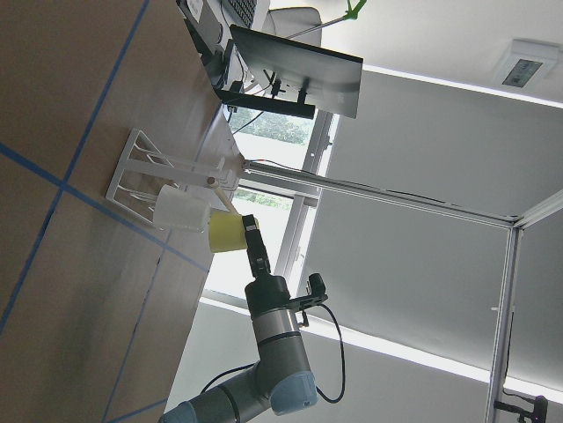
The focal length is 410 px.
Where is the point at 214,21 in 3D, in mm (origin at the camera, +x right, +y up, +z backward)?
(-168, 475, -1011)

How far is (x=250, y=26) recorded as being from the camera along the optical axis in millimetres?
1400

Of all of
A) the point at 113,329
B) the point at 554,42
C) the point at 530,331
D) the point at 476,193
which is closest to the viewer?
the point at 113,329

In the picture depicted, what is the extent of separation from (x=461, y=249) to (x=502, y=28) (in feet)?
4.074

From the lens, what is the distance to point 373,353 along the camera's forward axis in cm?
231.9

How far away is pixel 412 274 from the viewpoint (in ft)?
8.051

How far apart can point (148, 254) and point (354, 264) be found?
180.2 cm

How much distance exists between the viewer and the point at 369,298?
244.7 cm

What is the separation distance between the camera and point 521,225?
48.86 inches

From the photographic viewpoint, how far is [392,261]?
2.488 metres

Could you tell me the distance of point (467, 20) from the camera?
2.196m

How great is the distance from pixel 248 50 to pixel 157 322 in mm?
712

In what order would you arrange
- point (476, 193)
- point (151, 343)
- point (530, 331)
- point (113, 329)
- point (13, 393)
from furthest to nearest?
point (476, 193), point (530, 331), point (151, 343), point (113, 329), point (13, 393)

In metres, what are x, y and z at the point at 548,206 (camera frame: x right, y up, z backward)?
(0.708, 0.019, -1.083)

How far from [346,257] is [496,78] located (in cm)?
141.3

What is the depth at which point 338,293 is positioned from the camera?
8.122 feet

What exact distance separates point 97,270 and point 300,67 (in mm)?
673

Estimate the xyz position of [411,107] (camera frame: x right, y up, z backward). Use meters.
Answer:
(0.881, 0.721, -2.788)

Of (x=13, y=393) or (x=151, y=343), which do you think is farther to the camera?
(x=151, y=343)

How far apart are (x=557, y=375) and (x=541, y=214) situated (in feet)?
5.429

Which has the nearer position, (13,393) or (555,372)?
(13,393)

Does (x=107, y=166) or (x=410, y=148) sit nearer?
(x=107, y=166)

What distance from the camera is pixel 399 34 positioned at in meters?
2.447
